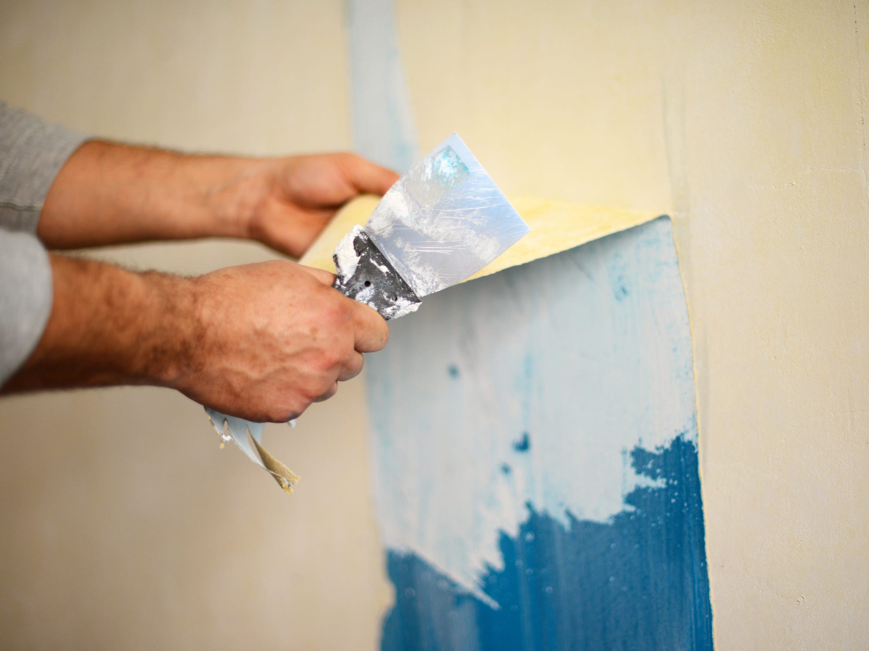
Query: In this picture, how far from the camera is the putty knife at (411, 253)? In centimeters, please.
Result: About 33.3 cm.
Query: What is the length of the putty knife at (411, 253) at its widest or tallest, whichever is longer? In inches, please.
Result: I'd put the putty knife at (411, 253) at 8.3 in.
